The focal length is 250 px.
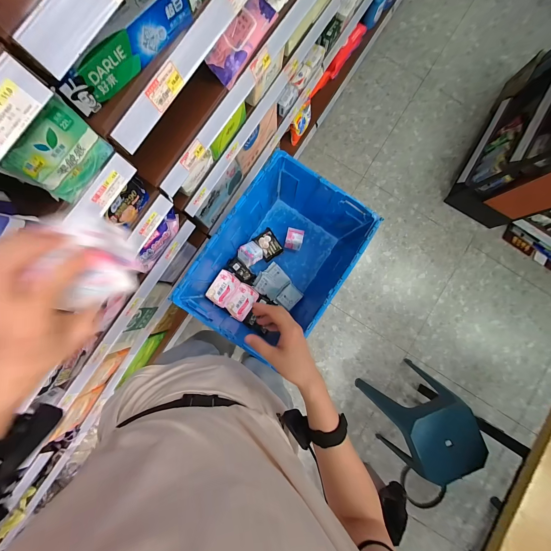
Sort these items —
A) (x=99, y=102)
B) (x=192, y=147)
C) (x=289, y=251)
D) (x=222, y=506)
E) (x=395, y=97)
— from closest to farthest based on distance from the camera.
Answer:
(x=222, y=506)
(x=99, y=102)
(x=192, y=147)
(x=289, y=251)
(x=395, y=97)

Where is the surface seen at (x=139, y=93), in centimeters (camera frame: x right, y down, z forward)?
(-21.8, -29.2, 39.9)

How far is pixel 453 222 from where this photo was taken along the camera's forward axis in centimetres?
160.7

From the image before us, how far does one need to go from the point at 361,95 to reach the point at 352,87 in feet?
0.276

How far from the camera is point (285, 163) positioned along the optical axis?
85.1 cm

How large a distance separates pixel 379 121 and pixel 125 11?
1.689 m

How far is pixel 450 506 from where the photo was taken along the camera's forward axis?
142.2cm

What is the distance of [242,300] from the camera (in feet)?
3.126

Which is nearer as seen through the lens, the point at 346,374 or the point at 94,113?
the point at 94,113

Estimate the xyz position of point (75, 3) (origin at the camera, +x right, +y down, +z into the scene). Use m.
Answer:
(-0.210, -0.285, 0.262)

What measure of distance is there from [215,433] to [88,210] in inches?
16.09

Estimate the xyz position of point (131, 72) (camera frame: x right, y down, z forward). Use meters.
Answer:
(-0.226, -0.318, 0.391)

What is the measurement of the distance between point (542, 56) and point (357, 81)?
103.9 cm

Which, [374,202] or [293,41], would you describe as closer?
[293,41]

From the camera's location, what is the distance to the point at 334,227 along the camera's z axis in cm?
103.0

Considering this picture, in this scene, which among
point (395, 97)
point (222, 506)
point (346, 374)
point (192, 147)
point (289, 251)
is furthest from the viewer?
point (395, 97)

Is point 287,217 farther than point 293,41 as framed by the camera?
Yes

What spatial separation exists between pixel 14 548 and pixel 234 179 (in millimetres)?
1002

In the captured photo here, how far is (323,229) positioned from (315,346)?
78.2 cm

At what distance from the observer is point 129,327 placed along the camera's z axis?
89.4cm

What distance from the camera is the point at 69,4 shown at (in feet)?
0.850

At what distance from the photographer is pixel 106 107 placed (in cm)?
39.5

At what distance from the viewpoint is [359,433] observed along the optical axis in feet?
4.812
